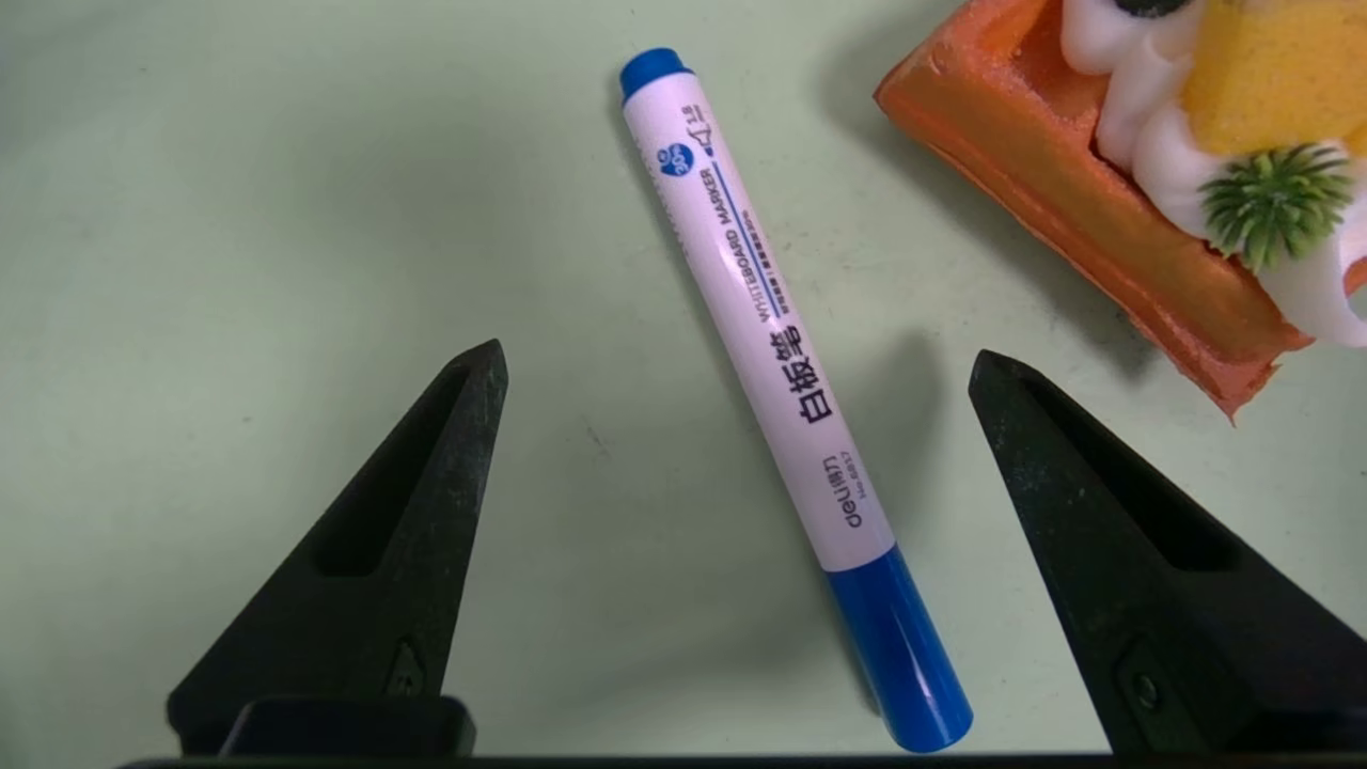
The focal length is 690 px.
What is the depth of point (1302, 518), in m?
0.136
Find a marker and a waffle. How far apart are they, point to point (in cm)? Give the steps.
Marker: at (764, 342), depth ≈ 12.9 cm
Waffle: at (1068, 202), depth ≈ 11.2 cm
Gap across the image ≈ 5.3 cm
Depth gap = 12.9 − 11.2 = 1.7 cm
Straight-line distance = √(gap across the image² + depth gap²) = √(5.3² + 1.7²) = 5.6 cm
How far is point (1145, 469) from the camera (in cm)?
9.0
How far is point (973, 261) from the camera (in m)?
0.141
